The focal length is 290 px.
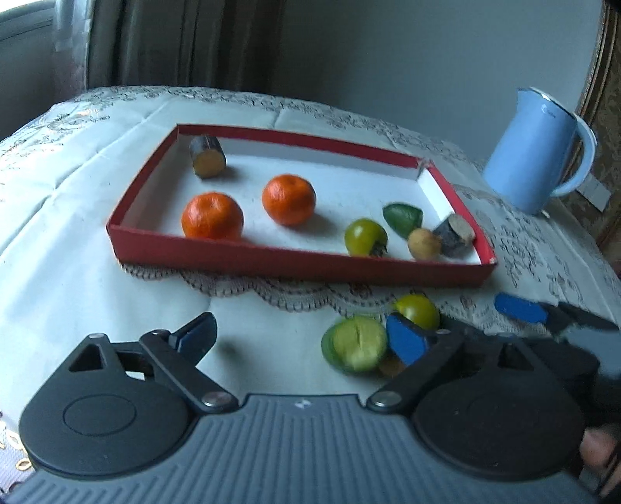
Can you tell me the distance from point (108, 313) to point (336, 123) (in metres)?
0.468

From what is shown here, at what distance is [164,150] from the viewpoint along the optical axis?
0.837 ft

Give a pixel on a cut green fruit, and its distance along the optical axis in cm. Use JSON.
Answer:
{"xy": [354, 343], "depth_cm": 14.1}

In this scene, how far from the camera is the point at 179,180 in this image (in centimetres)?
25.9

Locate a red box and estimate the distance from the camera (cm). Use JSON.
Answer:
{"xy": [272, 264], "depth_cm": 18.5}

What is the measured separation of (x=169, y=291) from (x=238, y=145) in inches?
7.86

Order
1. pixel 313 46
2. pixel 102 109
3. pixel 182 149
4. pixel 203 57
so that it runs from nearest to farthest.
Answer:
pixel 182 149
pixel 102 109
pixel 203 57
pixel 313 46

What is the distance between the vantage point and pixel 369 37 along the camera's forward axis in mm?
885

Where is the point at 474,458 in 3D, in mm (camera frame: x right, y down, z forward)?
(32, 39, 36)

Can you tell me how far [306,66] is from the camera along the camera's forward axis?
3.439 ft

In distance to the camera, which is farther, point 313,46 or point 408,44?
point 313,46

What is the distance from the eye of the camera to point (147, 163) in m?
0.218

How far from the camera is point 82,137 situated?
0.295 metres

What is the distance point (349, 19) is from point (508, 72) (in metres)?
0.648

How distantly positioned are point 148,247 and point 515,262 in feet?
1.276

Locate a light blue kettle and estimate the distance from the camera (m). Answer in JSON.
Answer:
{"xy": [535, 155], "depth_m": 0.378}

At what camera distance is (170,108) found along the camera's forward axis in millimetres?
400

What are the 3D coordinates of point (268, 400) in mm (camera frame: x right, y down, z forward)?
(-8, 36, 61)

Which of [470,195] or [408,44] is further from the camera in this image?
[408,44]

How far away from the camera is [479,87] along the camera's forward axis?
32.07 inches

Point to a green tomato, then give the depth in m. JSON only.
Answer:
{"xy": [362, 237], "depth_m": 0.212}
